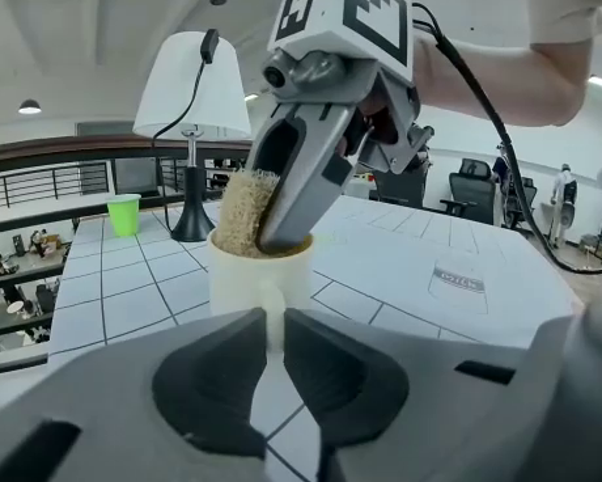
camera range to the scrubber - 0.12 m
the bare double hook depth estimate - not in frame
